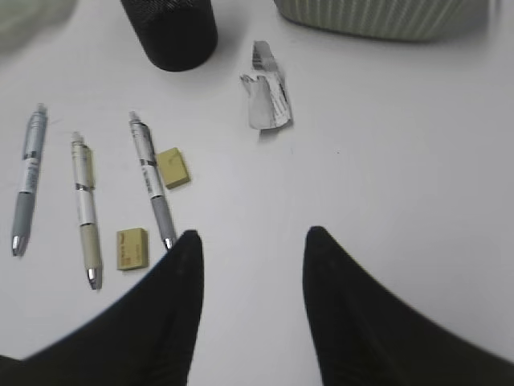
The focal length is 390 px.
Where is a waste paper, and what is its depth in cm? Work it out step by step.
Position in the image: (267, 97)
Endpoints: (255, 42), (272, 129)
Apparent size = √((272 − 255)² + (129 − 42)²) = 89 px
Physical size ≈ 8.4 cm
Depth = focal length × physical size / apparent size = 390 × 8.4 / 89 = 36.8 cm
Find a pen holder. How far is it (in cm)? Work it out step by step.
Position in the image: (169, 28)
Endpoints: (136, 35), (217, 35)
Apparent size = 217 − 136 = 81 px
Physical size ≈ 7.4 cm
Depth = focal length × physical size / apparent size = 390 × 7.4 / 81 = 35.6 cm
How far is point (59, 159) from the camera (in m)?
0.358
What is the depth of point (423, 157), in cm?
33.0
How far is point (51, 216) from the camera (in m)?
0.338
